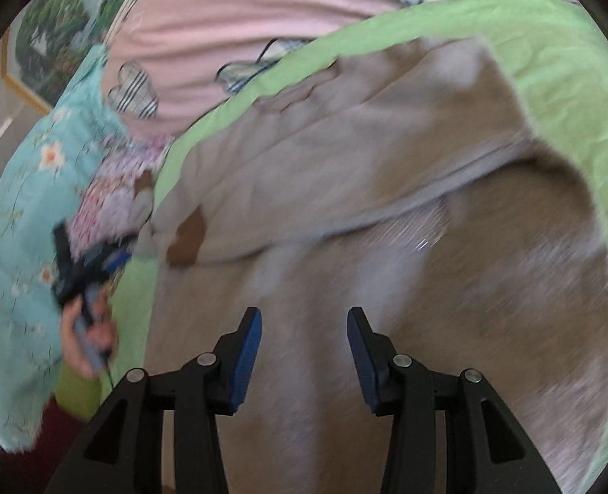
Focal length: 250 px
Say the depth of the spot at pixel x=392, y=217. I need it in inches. 7
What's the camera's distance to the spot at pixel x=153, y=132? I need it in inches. 21
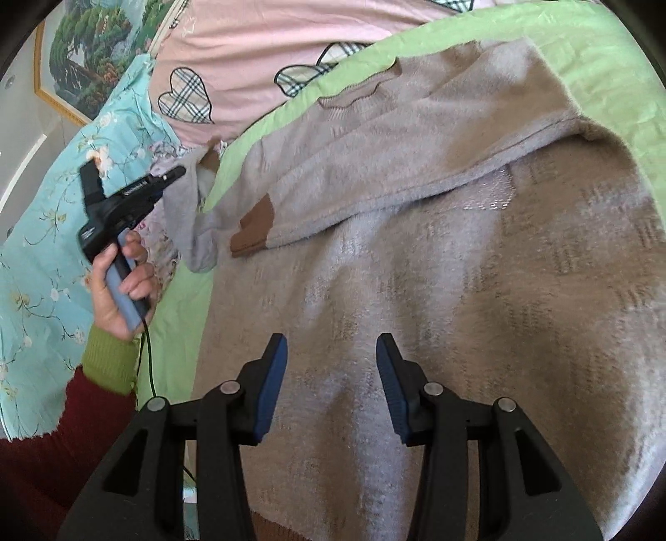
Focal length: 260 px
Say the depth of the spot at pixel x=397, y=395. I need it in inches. 3
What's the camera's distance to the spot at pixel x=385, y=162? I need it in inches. 9
